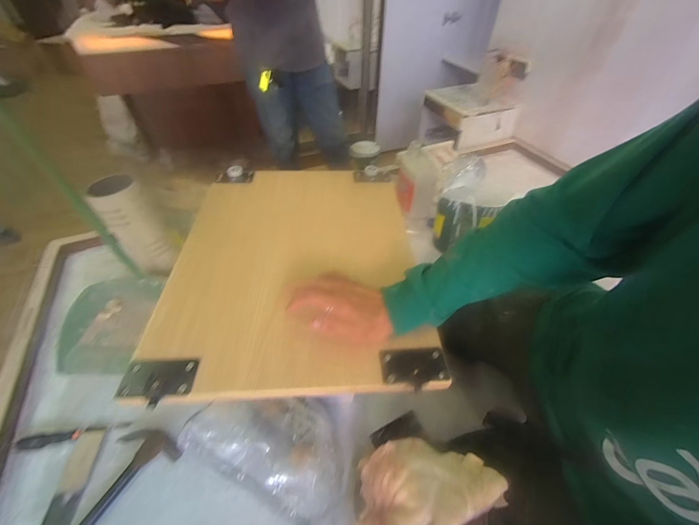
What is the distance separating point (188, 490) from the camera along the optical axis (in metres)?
0.566

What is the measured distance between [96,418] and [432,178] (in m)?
1.122

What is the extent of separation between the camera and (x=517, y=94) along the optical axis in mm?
1390

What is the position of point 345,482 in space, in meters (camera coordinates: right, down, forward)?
(-0.007, 0.390, 0.522)

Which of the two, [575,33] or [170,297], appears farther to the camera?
[575,33]

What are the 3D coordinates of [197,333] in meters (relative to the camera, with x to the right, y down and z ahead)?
(-0.204, 0.095, 0.395)

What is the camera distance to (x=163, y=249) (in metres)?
0.867

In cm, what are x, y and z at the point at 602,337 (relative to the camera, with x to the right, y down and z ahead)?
(28.5, 8.5, 33.2)

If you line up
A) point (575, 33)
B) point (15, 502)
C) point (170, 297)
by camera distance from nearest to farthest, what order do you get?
point (170, 297), point (15, 502), point (575, 33)

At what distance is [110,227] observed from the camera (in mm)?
738

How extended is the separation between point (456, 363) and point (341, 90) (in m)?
2.181

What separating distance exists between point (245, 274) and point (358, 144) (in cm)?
155.1

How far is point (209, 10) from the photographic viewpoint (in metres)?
1.336

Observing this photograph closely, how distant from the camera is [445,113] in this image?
145.6cm

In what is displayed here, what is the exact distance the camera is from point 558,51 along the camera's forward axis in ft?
4.006

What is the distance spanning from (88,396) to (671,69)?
200.8 cm

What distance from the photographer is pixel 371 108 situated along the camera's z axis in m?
2.378

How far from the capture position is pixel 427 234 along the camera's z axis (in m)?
1.035

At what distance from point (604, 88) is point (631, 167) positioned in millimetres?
1364

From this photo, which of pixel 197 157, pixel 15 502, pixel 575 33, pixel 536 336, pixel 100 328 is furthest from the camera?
pixel 197 157

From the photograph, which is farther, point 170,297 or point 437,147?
point 437,147

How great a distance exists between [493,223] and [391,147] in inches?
72.37

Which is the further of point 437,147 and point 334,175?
point 437,147
